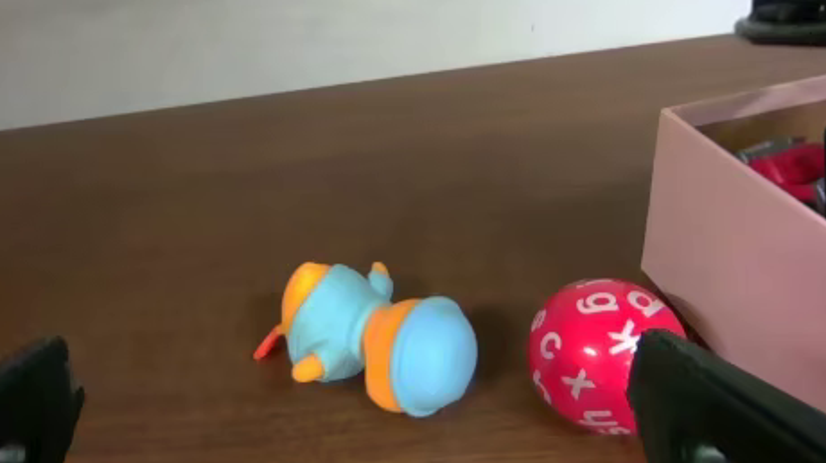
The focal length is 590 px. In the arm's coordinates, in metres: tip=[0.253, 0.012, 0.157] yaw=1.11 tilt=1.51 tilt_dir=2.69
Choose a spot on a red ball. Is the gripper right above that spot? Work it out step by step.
Red ball: at (595, 318)
Where the gripper would land: below the picture
Gap right in the picture: about 0.081 m
Gap up in the picture: about 0.108 m
Picture right, in the arm's axes = (cos(yaw), sin(yaw)) = (cos(1.11), sin(1.11)) = (0.445, 0.896)
Picture up, in the arm's axes = (-sin(yaw), cos(yaw)) = (-0.896, 0.445)
Move = gap right * picture right + gap up * picture up = 0.081 * (0.445, 0.896) + 0.108 * (-0.896, 0.445) = (-0.061, 0.121) m
New position = tip + move = (0.253, 0.012) + (-0.061, 0.121) = (0.192, 0.133) m
Distance to move = sqrt((-0.061)^2 + 0.121^2) = 0.136 m
Lined up (within 0.02 m)? 0.136 >= 0.02, so no
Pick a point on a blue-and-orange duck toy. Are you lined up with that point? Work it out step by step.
Blue-and-orange duck toy: at (351, 332)
Where the gripper would land: below the picture
Gap right in the picture: about -0.024 m
Gap up in the picture: about 0.136 m
Picture right, in the arm's axes = (cos(yaw), sin(yaw)) = (cos(1.11), sin(1.11)) = (0.445, 0.896)
Picture up, in the arm's axes = (-sin(yaw), cos(yaw)) = (-0.896, 0.445)
Move = gap right * picture right + gap up * picture up = -0.024 * (0.445, 0.896) + 0.136 * (-0.896, 0.445) = (-0.133, 0.039) m
New position = tip + move = (0.253, 0.012) + (-0.133, 0.039) = (0.120, 0.051) m
Distance to move = sqrt((-0.133)^2 + 0.039^2) = 0.139 m
Lined up (within 0.02 m)? 0.139 >= 0.02, so no
